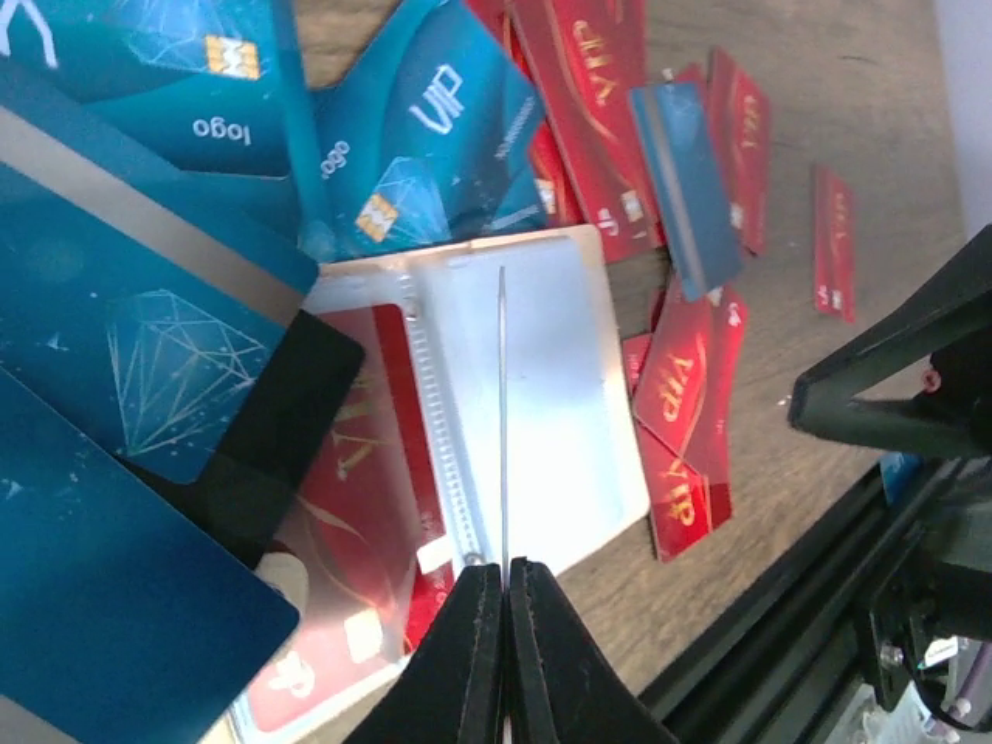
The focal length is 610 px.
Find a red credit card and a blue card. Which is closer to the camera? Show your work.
Red credit card: pixel (831, 194), depth ≈ 35.2 cm
Blue card: pixel (704, 247), depth ≈ 25.6 cm
Comparison: 25.6 < 35.2
Closer to the camera: blue card
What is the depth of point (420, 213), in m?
0.167
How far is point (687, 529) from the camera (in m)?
0.239
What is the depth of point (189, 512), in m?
0.118
